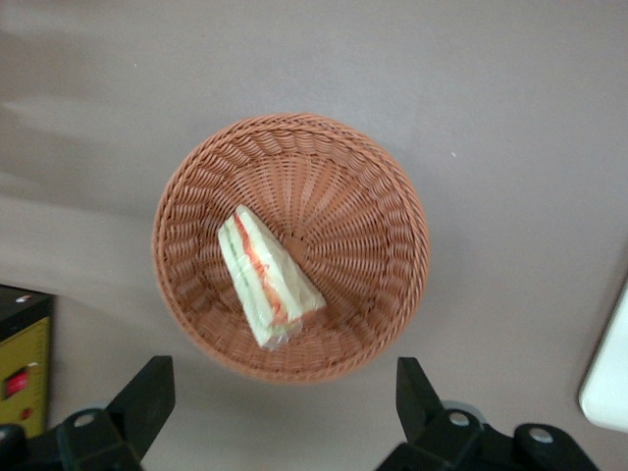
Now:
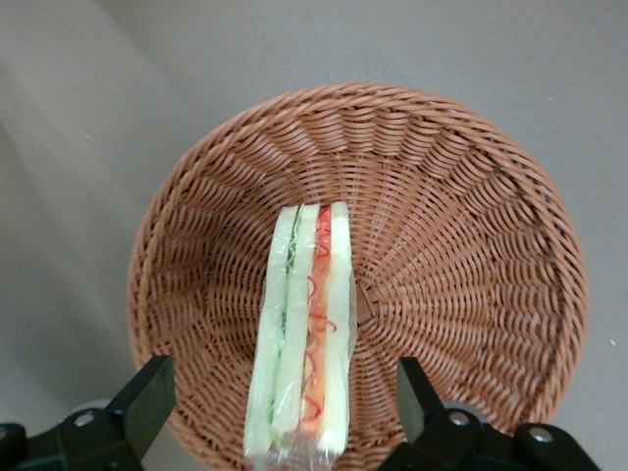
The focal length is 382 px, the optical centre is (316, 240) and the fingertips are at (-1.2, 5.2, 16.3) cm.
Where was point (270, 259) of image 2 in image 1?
[223, 253]
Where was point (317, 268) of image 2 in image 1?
[245, 245]
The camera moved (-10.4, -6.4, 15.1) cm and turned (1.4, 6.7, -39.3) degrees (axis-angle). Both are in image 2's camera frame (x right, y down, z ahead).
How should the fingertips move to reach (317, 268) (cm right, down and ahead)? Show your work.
Same point in image 1: (245, 245)
Lens distortion: small
With the camera's turn undone = (245, 245) rotated by (-1.4, -6.7, 39.3) degrees = (211, 192)
Parallax in x = 211 - 317 = -106 px
Pixels from centre = 211 - 316 = -105 px
Depth = (focal length · move right - pixels from centre · move ahead) / parallax = (382 · (-10.4) - (-105) · 15.1) / (-106) = (-3972.8 - (-1585.5)) / (-106) = -2387.3 / (-106) = 22.5 cm
Right of the camera = (x - centre x) · depth / focal length = (317 - 316) · 22.5 / 382 = 0.1 cm
Down from the camera = (y - centre y) · depth / focal length = (268 - 240) · 22.5 / 382 = 1.6 cm
From the fingertips = (right, down, depth) - fingertips = (0.1, 1.6, 22.5) - (-1.2, 5.2, 16.3) = (1.3, -3.6, 6.2) cm
Between the fingers? no
